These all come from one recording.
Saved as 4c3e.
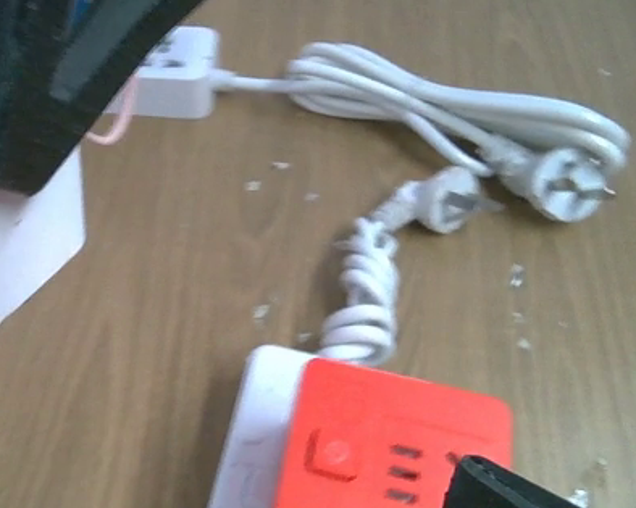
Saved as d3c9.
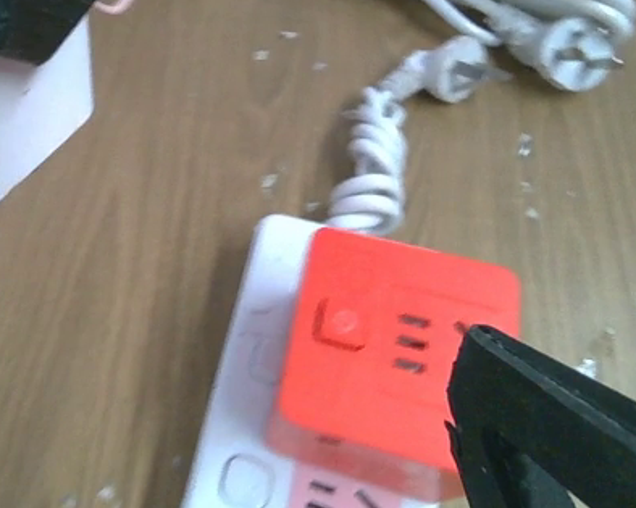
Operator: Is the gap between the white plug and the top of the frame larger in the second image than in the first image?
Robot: no
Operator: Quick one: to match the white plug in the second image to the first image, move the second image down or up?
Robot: down
